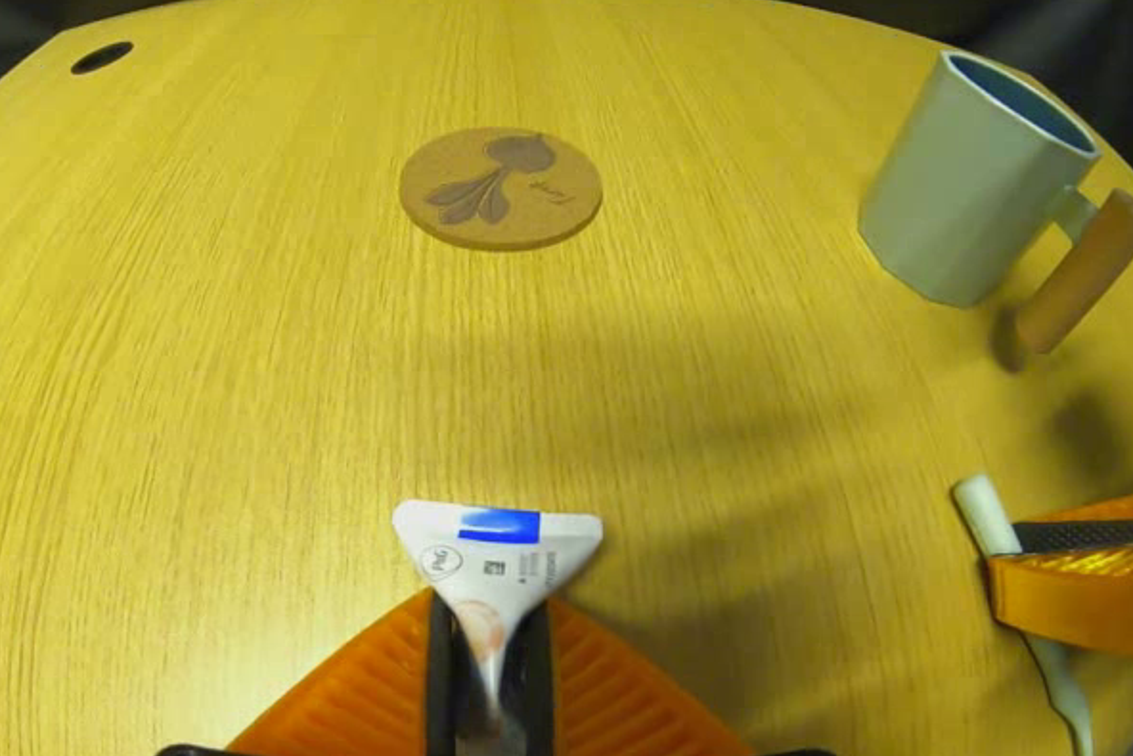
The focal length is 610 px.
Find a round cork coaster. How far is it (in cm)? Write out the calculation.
Position in the image: (494, 186)
Edge pixels: (400, 189), (599, 189)
Size in the image = 599 - 400 = 199 px
Real size ≈ 8.4 cm
Depth = focal length * real size / size in the image = 610 * 8.4 / 199 = 25.7 cm
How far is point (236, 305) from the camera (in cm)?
20.7
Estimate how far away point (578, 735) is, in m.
0.09
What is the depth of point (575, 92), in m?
0.30
